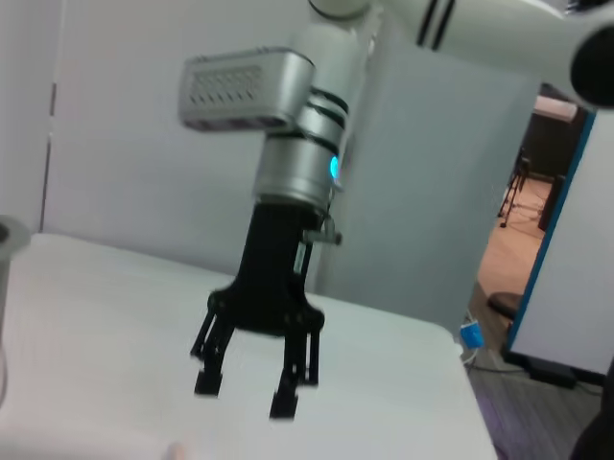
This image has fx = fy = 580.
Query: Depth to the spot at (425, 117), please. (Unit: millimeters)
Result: Roughly 791 mm from the viewpoint.
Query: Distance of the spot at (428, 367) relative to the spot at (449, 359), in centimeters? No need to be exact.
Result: Around 5 cm, point to point.
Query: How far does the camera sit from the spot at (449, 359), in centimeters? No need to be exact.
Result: Roughly 71 cm.
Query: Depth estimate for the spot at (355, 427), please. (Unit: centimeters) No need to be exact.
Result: Close to 53 cm.
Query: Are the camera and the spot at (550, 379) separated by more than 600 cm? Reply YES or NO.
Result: NO
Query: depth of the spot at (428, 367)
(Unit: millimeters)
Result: Maybe 678 mm.
